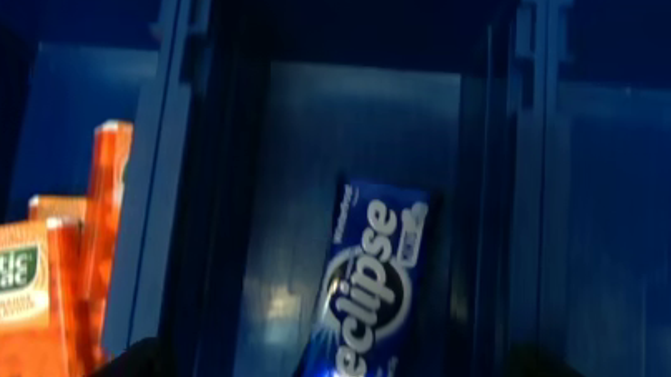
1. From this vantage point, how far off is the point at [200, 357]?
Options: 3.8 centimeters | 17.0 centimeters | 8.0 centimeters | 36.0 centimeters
17.0 centimeters
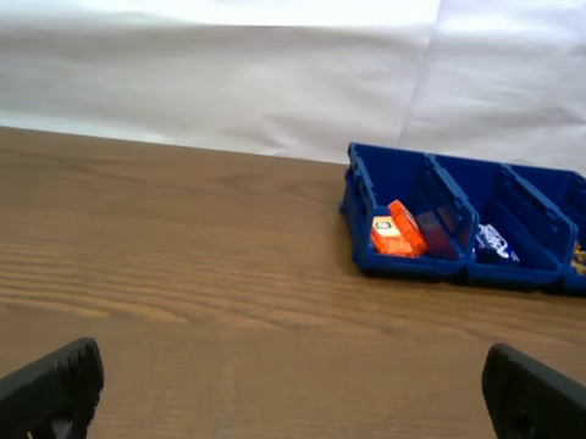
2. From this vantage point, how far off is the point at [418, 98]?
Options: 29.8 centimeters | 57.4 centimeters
57.4 centimeters
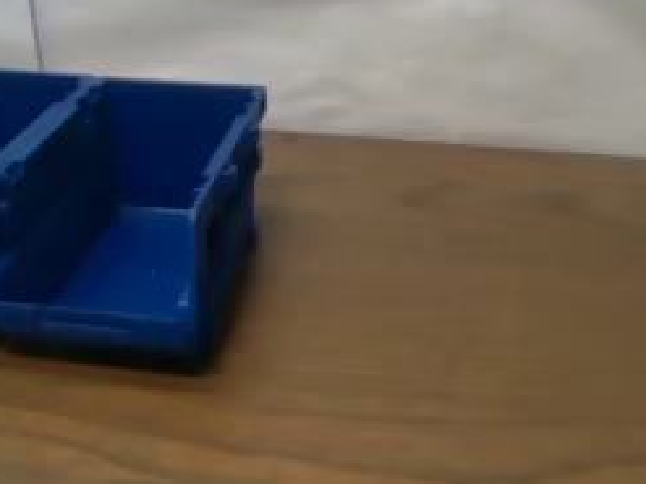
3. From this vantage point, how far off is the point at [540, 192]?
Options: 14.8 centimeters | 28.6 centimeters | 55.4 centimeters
55.4 centimeters
